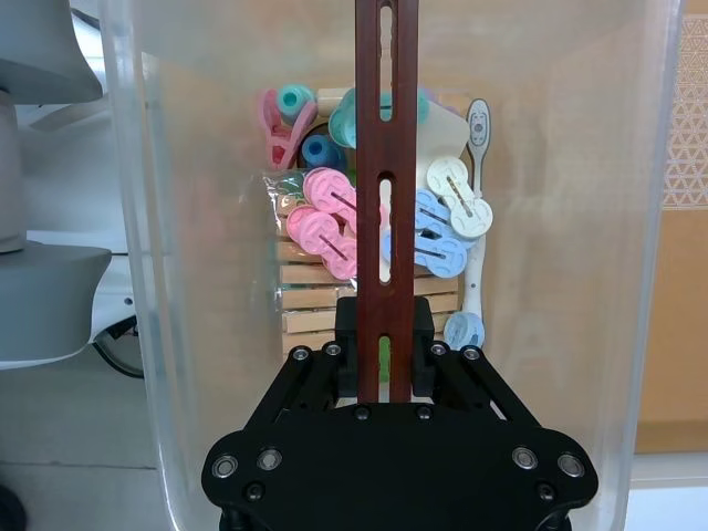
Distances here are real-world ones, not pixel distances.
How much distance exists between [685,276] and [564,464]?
1.146ft

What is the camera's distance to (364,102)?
143mm

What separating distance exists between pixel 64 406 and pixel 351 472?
39.42 inches

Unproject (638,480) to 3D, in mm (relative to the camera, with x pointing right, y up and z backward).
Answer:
(248, -186, -372)

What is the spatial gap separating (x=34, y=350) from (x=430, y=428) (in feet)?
1.019

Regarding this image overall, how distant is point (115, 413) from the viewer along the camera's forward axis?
0.885 meters

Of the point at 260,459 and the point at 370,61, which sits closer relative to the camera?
the point at 260,459

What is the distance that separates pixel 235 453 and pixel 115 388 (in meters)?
0.910

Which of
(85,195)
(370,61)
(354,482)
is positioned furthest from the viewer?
(85,195)

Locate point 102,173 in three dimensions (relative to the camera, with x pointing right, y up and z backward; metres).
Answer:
(-0.263, 0.098, -0.453)

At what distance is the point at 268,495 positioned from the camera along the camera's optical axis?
0.336ft

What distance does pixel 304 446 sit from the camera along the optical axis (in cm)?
11.5

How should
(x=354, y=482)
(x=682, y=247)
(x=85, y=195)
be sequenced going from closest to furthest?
1. (x=354, y=482)
2. (x=682, y=247)
3. (x=85, y=195)

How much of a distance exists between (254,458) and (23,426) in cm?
105.0

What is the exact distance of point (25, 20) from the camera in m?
0.277

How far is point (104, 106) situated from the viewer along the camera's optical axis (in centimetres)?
44.0

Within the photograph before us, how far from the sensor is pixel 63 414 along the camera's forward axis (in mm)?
884

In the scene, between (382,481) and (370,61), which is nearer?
(382,481)

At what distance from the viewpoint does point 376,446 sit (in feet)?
0.374

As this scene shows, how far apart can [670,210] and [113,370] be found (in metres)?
0.944

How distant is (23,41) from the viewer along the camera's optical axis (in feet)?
0.895

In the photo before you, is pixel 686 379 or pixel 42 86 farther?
pixel 686 379

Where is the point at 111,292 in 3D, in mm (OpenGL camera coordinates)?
(-274, -30, -491)
